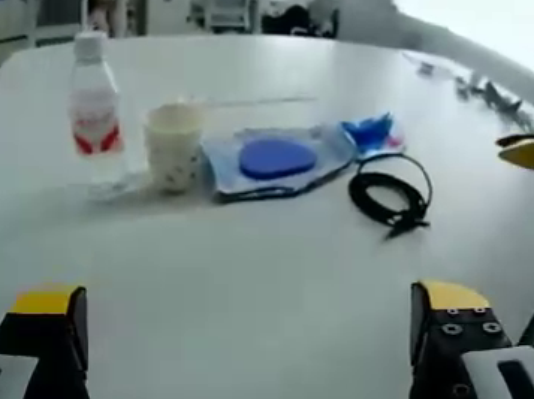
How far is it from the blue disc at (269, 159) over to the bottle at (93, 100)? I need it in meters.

0.232 m

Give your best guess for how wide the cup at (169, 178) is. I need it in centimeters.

5.5 cm

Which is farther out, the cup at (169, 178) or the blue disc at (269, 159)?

The blue disc

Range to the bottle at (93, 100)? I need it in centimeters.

26.7 cm

